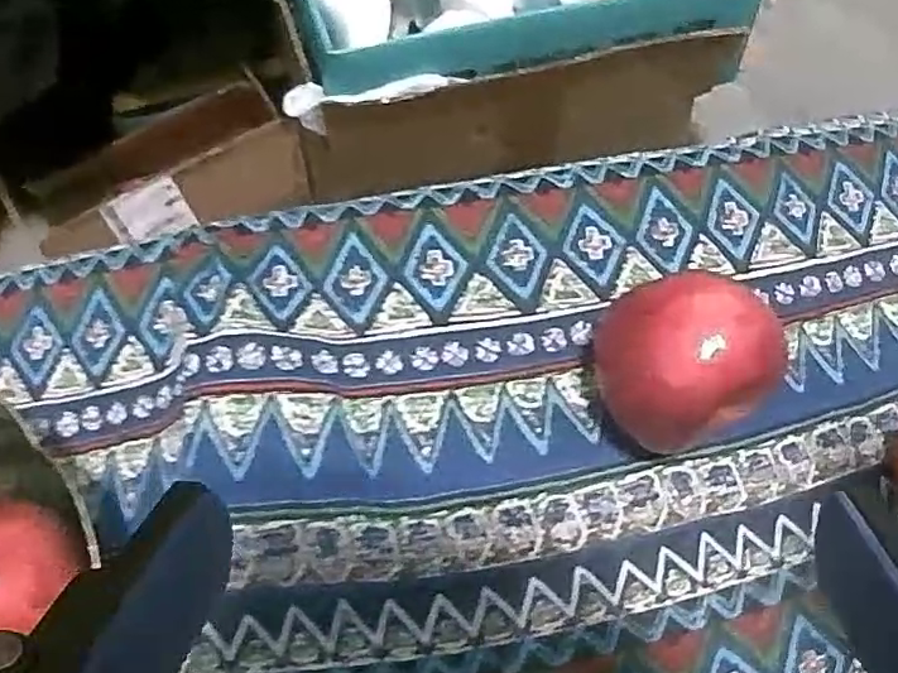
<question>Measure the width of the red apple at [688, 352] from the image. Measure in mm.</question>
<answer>It's about 72mm across.</answer>
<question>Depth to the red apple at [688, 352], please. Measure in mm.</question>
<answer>It's roughly 266mm from the lens.</answer>
